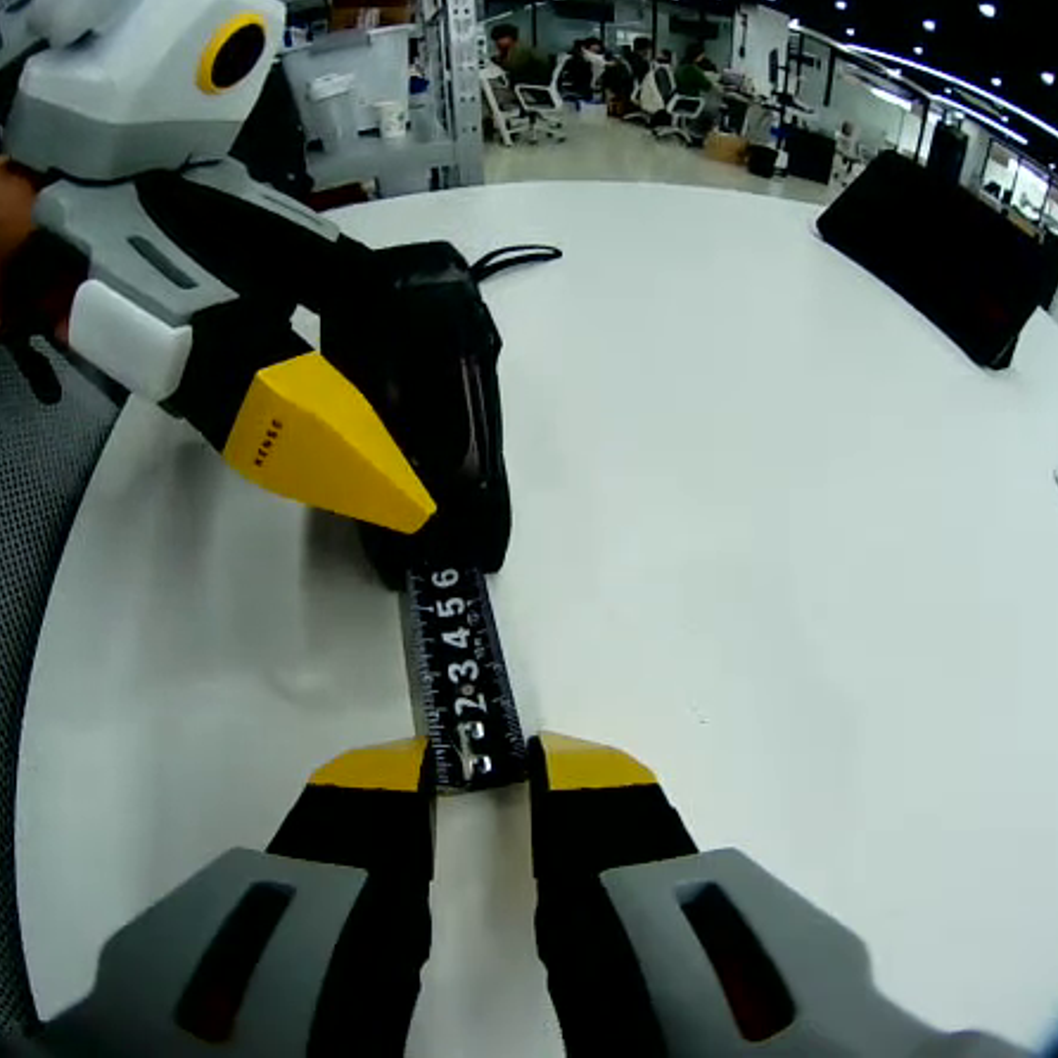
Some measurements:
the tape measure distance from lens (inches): 4.9
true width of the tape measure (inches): 1.0
